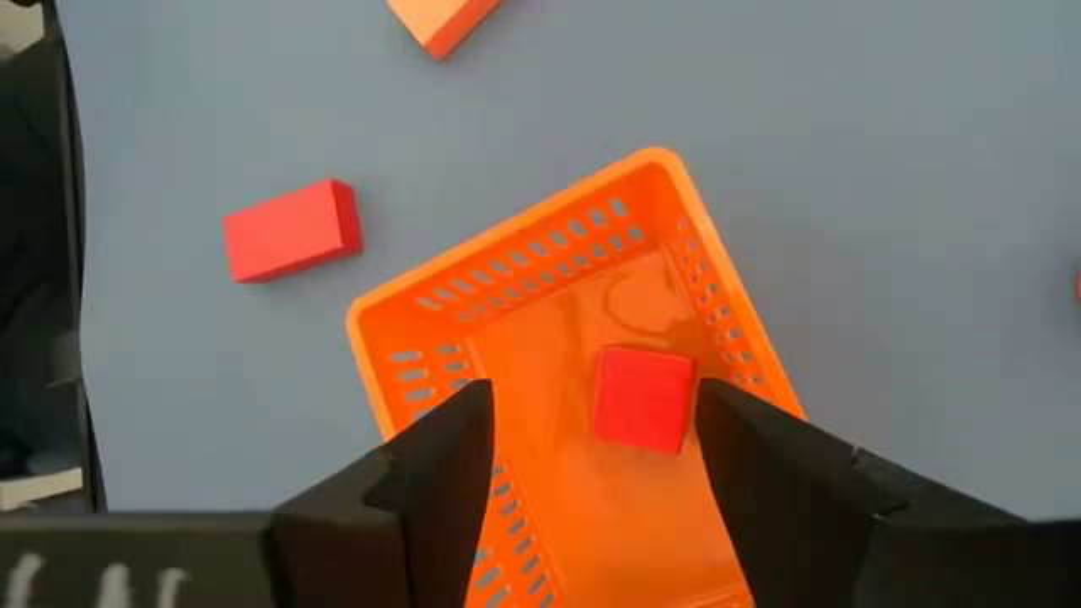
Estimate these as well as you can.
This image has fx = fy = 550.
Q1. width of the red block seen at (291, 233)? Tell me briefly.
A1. Around 3.2cm, I'd say.

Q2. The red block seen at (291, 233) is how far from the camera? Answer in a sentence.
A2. I'd estimate 22.8cm.

